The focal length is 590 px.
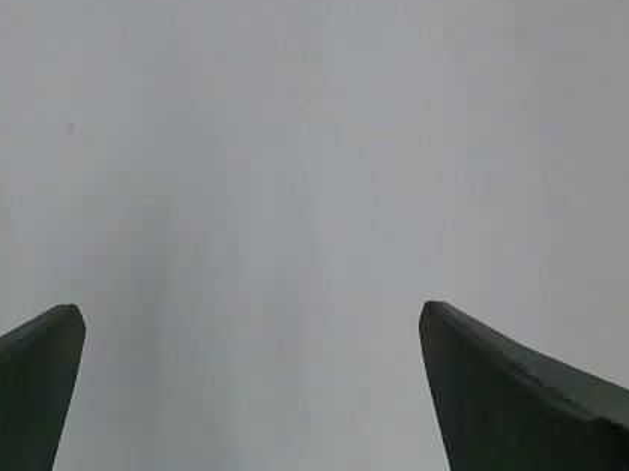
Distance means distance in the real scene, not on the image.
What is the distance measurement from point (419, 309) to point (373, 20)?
7.62 inches

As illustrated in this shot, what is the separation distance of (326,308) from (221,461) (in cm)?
9.9

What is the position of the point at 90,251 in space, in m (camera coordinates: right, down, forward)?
(-0.127, 0.008, 0.321)

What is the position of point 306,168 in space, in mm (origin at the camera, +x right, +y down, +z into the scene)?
(-5, -41, 355)

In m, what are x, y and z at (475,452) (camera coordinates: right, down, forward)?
(0.031, 0.042, 0.117)

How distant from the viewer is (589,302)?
0.355m

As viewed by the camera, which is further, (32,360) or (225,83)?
(225,83)

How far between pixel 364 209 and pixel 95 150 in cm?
16.4

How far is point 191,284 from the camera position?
324mm

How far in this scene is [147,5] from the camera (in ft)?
1.230

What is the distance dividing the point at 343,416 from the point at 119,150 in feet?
0.655

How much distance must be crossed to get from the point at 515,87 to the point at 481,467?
1.073ft

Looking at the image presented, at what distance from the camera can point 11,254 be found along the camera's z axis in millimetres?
313

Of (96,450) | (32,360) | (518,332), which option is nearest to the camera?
(32,360)

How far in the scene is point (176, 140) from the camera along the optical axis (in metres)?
0.349

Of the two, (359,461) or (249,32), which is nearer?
(359,461)

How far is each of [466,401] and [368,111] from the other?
0.902ft

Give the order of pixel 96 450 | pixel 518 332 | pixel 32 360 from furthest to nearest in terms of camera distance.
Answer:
pixel 518 332 > pixel 96 450 > pixel 32 360

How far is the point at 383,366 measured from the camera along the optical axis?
0.325 m

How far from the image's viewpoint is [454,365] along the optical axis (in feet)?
0.421

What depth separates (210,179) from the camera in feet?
1.130

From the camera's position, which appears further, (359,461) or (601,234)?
(601,234)

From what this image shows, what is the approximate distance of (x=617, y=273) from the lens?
1.189ft
